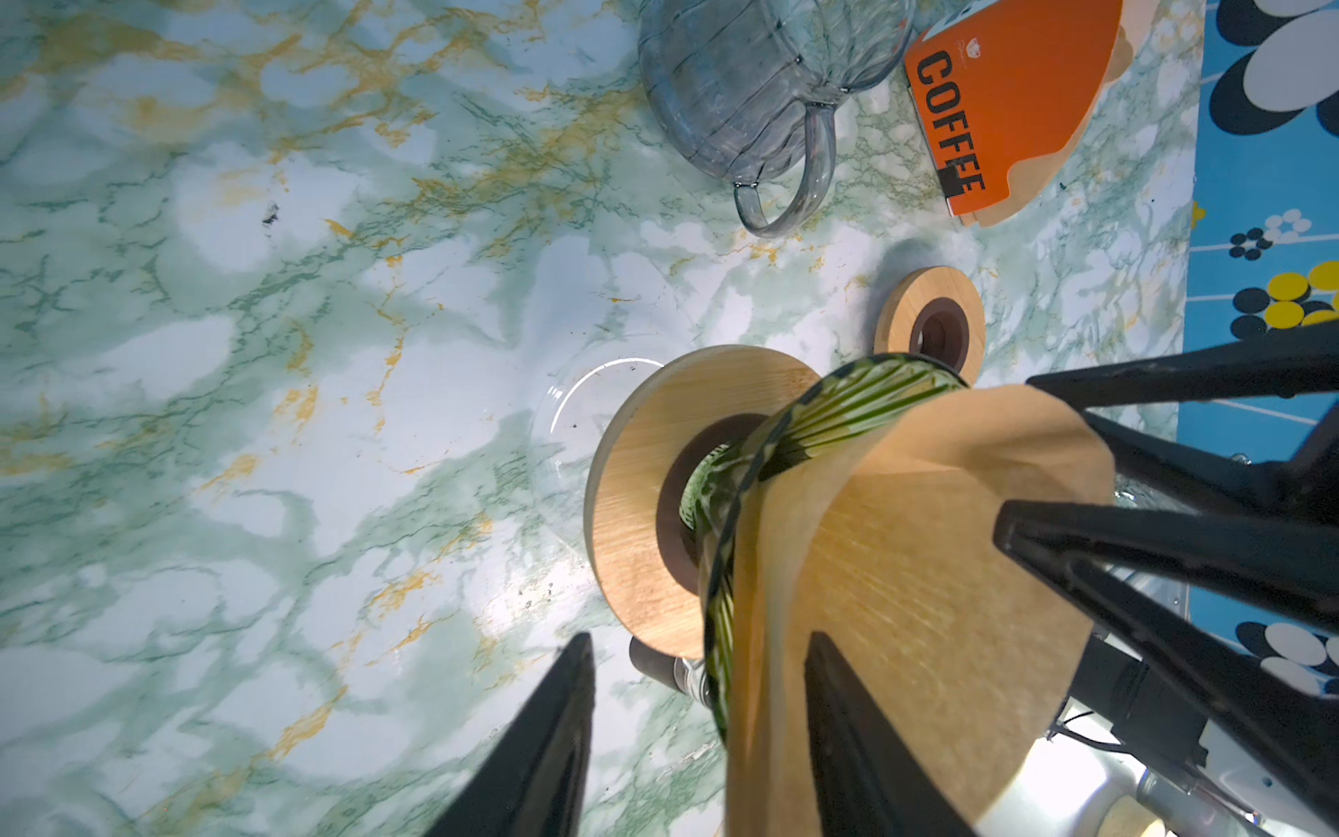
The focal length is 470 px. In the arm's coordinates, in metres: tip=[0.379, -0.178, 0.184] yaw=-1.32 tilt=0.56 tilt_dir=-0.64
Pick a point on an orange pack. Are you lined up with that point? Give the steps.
Orange pack: pixel (1006, 68)
Spot straight below the gripper: (618, 550)
Offset right in the image ≈ 0.250 m
Offset up in the image ≈ 0.197 m
Image right, in the arm's axes = (cos(yaw), sin(yaw)) = (cos(-1.32), sin(-1.32)) = (0.248, -0.969)
Image up, in the arm's axes = (-sin(yaw), cos(yaw)) = (0.969, 0.248)
Move = offset right × image right + offset up × image up = 0.250 × (0.248, -0.969) + 0.197 × (0.969, 0.248) = (0.253, -0.193) m
Target = tip + move = (0.379, -0.178) + (0.253, -0.193) = (0.632, -0.371) m
Length of the move = √(0.253² + (-0.193)²) = 0.318 m
Lined up (within 0.02 m)? 0.318 ≥ 0.02, so no
